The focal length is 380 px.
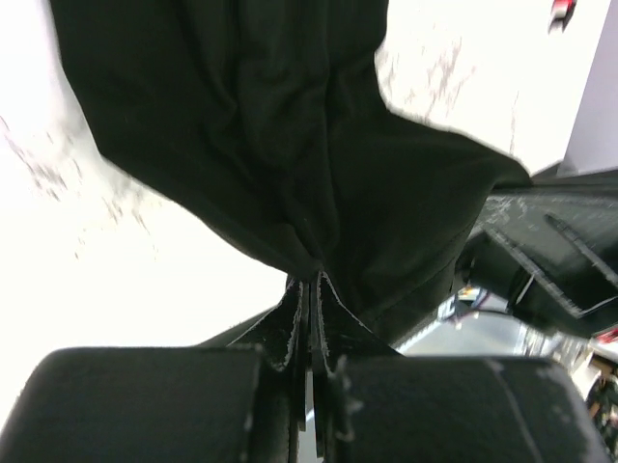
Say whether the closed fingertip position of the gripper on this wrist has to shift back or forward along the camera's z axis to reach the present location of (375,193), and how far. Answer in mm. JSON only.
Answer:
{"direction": "forward", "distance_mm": 60}

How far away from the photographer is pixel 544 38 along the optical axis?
41.2cm

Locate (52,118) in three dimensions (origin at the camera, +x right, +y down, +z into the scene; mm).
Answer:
(-120, -53, 172)

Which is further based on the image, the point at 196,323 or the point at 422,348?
the point at 422,348

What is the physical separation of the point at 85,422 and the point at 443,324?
1.772 feet

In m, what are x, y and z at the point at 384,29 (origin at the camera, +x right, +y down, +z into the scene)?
(0.049, -0.142, 0.262)

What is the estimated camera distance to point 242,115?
0.213m

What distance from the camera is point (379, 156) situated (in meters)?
0.222

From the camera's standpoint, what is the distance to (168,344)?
0.258 meters

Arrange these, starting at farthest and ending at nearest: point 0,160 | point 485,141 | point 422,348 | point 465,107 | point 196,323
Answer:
point 422,348
point 485,141
point 465,107
point 196,323
point 0,160

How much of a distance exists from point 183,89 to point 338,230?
0.370 feet

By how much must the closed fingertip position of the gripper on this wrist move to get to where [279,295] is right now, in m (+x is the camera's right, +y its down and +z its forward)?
(-0.027, 0.032, 0.158)

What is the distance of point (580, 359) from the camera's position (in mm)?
1228

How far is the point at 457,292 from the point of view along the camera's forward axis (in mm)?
499

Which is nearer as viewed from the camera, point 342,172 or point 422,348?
point 342,172

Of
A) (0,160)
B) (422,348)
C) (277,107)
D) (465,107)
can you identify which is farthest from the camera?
(422,348)

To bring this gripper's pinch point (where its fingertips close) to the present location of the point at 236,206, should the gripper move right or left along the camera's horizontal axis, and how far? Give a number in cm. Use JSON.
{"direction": "left", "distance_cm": 4.3}

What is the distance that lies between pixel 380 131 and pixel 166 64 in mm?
128

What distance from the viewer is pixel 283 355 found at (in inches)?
2.81

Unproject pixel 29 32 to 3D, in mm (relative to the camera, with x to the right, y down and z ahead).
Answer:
(-119, -84, 156)

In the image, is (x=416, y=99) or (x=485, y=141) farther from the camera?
(x=485, y=141)

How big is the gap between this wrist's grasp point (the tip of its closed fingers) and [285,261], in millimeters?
79

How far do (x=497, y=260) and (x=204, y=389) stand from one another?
482 millimetres

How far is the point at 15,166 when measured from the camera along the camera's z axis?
0.170 m

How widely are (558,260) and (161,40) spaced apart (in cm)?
22.2

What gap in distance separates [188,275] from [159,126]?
99 millimetres

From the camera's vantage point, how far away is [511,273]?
43.8 cm
